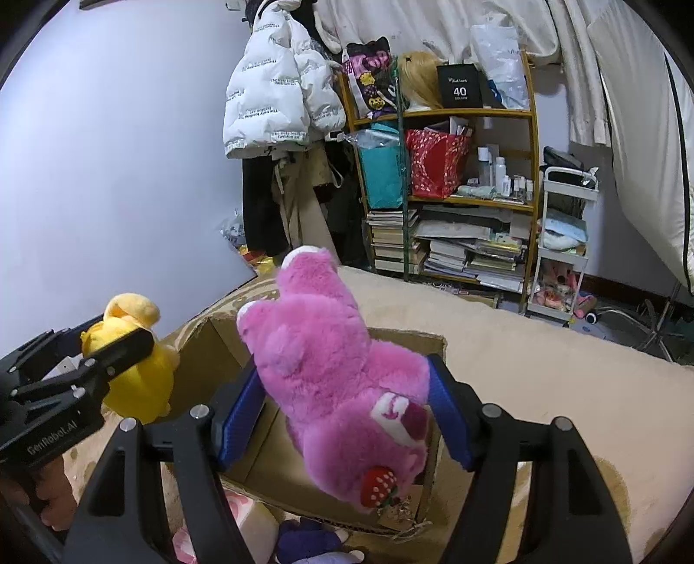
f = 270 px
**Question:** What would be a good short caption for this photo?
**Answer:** Two grippers handle soft toys near an open box in a cluttered room.

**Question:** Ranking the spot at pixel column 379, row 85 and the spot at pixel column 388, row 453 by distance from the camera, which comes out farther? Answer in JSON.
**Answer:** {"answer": "spot at pixel column 379, row 85"}

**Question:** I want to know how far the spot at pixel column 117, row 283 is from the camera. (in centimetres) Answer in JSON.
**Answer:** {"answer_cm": 86}

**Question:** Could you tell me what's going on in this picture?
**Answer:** A gripper holds a pink stuffed animal over an open cardboard box, while another gripper at the left holds a yellow one, in a room with cluttered shelves and hanging coats.

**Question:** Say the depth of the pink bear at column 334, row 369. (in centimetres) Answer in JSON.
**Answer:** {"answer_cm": 9}

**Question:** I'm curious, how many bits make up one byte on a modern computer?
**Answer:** Eight bits

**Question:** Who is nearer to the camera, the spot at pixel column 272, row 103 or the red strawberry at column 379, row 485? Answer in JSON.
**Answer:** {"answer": "red strawberry at column 379, row 485"}

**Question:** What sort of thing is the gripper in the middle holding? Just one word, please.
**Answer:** Plush

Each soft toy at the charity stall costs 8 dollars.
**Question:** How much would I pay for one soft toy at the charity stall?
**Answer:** One soft toy costs 8 dollars.

